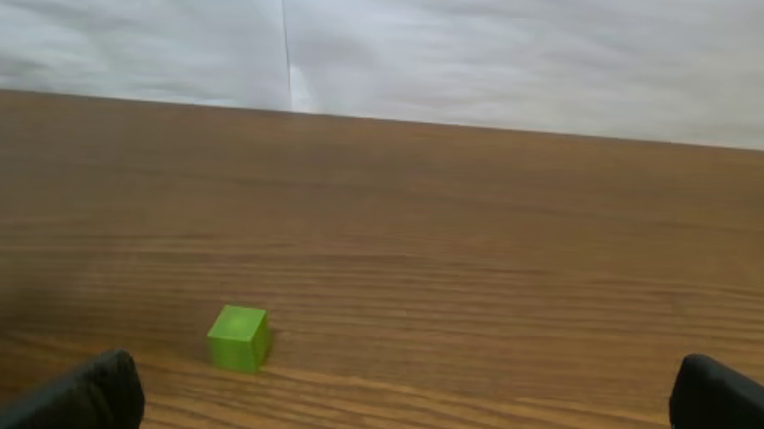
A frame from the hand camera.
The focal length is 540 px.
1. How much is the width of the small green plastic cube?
3.4 cm
